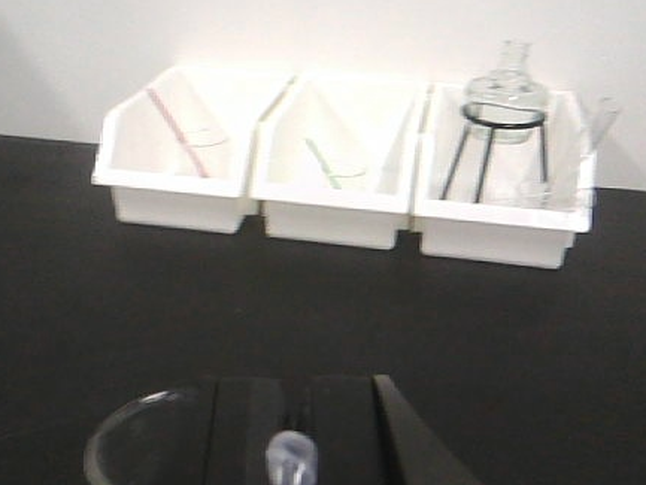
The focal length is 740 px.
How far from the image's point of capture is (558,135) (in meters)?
0.75

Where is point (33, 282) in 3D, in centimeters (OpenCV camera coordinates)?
(-25.9, 3.6, 65.1)

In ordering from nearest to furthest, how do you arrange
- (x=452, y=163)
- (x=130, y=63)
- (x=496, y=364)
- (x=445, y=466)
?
(x=445, y=466) < (x=496, y=364) < (x=452, y=163) < (x=130, y=63)

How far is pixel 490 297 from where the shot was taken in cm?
65.0

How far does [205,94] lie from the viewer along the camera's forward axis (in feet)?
2.88

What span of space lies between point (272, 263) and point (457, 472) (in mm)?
603

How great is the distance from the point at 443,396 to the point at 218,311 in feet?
0.66

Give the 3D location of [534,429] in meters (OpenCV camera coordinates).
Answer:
(0.143, 0.126, 0.507)

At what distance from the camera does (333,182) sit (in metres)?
0.74

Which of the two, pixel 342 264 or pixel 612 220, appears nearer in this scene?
pixel 342 264

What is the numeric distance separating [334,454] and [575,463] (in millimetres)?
428

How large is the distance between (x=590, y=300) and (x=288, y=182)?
1.015 ft

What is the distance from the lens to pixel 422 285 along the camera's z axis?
2.178 ft

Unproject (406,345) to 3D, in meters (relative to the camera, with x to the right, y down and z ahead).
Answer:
(0.066, 0.081, 0.584)

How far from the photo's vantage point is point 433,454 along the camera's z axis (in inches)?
3.75

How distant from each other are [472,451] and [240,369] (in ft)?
0.57

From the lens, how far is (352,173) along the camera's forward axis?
756 mm

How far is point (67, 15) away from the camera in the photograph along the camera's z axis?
87.3cm

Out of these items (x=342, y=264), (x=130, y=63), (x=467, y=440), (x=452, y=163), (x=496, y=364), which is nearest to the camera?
(x=467, y=440)

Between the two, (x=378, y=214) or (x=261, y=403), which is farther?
(x=378, y=214)

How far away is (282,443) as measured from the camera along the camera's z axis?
3.90 inches

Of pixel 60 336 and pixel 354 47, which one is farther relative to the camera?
pixel 354 47

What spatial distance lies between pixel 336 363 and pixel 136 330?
6.49 inches
